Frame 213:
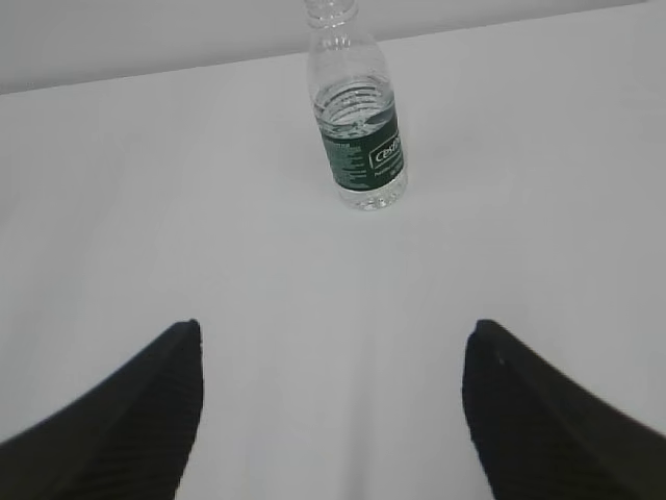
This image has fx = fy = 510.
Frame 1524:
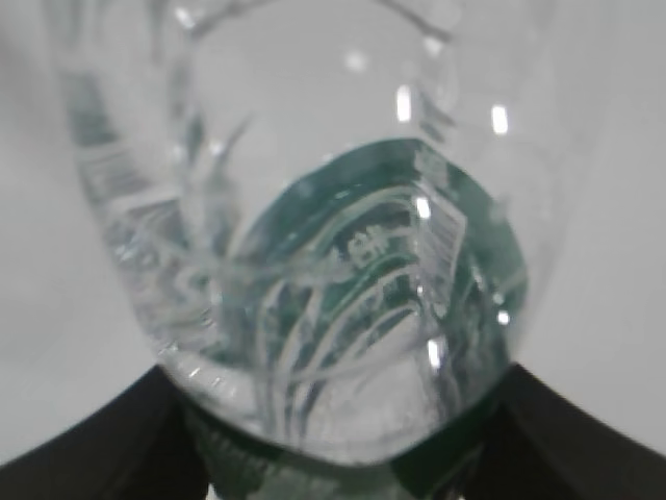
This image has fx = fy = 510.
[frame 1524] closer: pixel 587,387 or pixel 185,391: Pixel 185,391
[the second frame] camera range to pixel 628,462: 7 centimetres
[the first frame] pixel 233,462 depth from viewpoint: 31 centimetres
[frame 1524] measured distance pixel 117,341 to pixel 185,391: 21 centimetres
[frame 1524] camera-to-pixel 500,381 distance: 9 centimetres
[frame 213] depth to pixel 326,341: 35 centimetres
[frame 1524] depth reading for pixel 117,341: 27 centimetres
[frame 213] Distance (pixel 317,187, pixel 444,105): 15 centimetres
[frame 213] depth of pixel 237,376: 35 centimetres
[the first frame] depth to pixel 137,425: 8 centimetres
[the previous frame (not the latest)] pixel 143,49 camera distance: 65 centimetres
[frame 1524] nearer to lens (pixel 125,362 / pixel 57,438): Pixel 57,438
